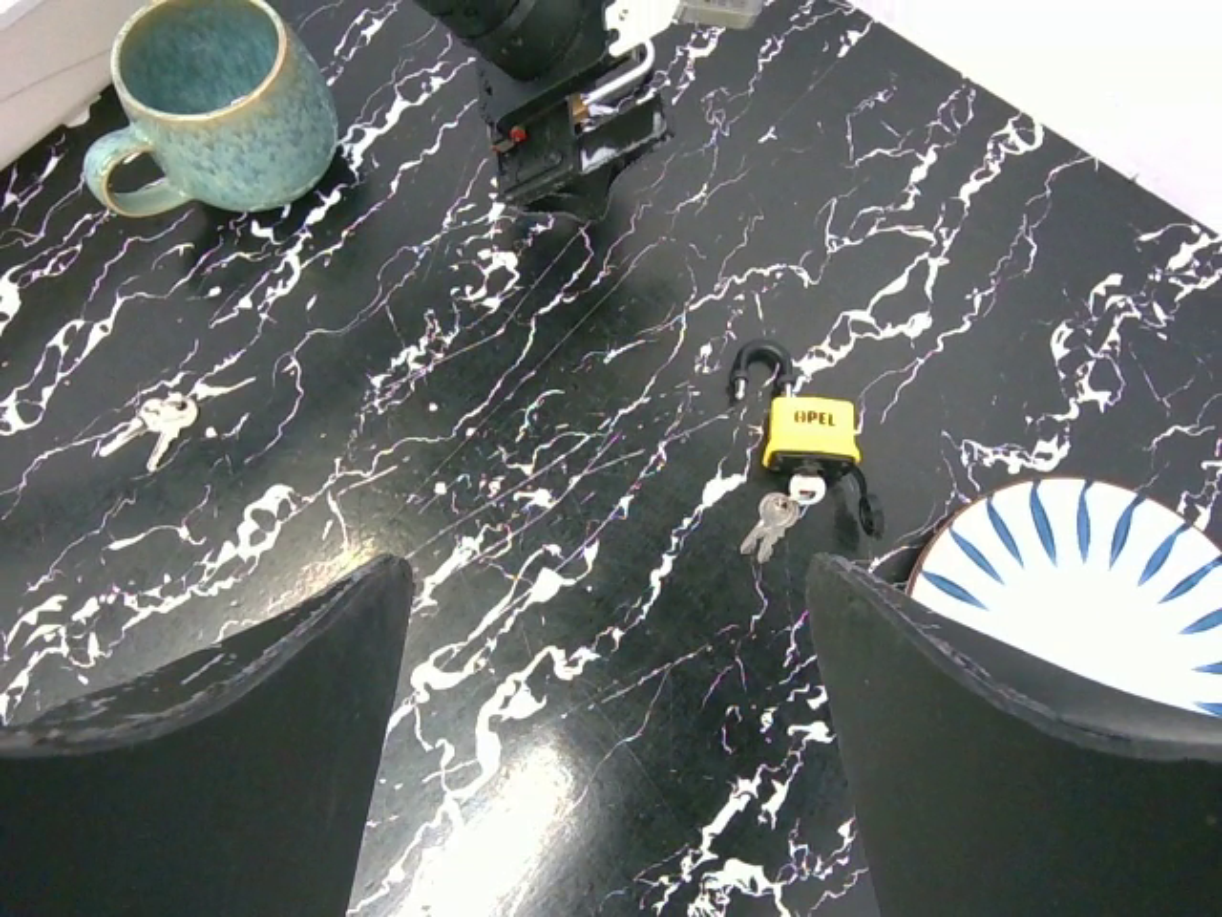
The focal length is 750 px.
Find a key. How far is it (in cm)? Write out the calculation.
Position in the image: (778, 511)
Endpoints: (756, 556), (785, 498)
Size in the image = √((785 − 756)² + (556 − 498)²) = 65 px
Physical size ≈ 3.6 cm
Distance = focal length × physical size ÷ size in the image = 750 × 3.6 ÷ 65 = 41.5 cm
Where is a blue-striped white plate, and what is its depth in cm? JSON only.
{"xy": [1075, 572], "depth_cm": 40.4}
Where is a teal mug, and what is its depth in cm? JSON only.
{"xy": [205, 115], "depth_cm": 38.2}
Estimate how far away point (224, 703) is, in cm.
7.8
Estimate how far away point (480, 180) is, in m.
0.476
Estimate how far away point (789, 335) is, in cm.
45.0
